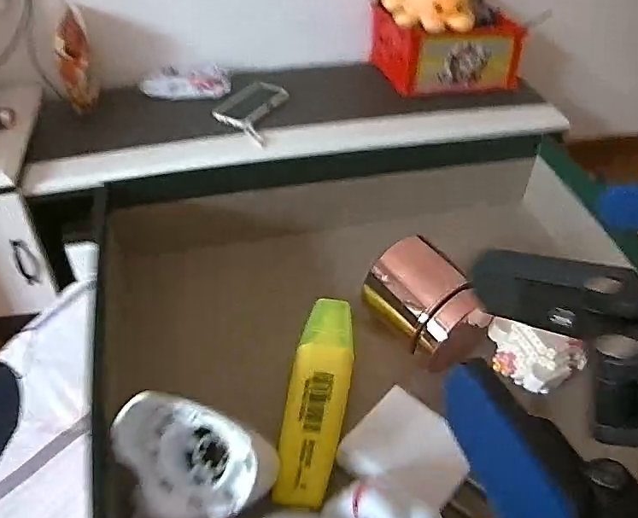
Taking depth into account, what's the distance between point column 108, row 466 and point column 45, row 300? It's about 97.6cm.
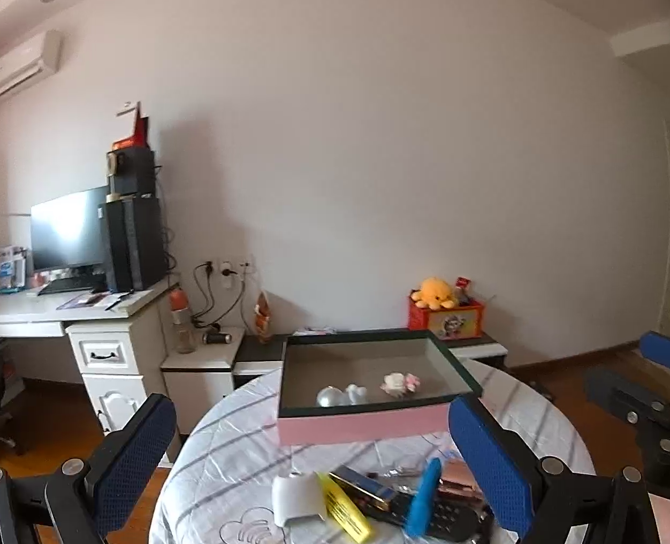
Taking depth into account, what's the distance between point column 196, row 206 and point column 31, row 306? It's about 91.3cm.
